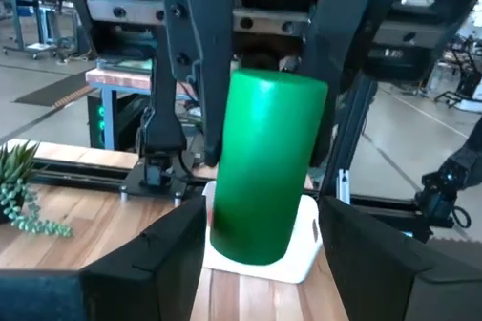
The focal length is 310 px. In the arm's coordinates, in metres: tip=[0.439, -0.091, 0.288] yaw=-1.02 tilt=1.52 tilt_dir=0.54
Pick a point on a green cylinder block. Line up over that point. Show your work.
Green cylinder block: pixel (275, 98)
Where the gripper would land: (268, 211)
Offset right in the picture ≈ -0.005 m, ignoring height (the point only appears right of the landing spot because of the viewpoint)
Offset up in the picture ≈ -0.006 m, ignoring height (the point only appears above the landing spot because of the viewpoint)
Picture right, in the arm's axes = (cos(yaw), sin(yaw)) = (cos(-1.02), sin(-1.02)) = (0.523, -0.852)
Picture up, in the arm's axes = (-sin(yaw), cos(yaw)) = (0.852, 0.523)
Move = offset right × picture right + offset up × picture up = -0.005 × (0.523, -0.852) + (-0.006) × (0.852, 0.523) = (-0.008, 0.001) m
Goal = tip + move = (0.439, -0.091) + (-0.008, 0.001) = (0.431, -0.090) m
Distance to move = √((-0.008)² + 0.001²) = 0.008 m
Already lined up (within 0.02 m)? 0.008 < 0.02, so yes
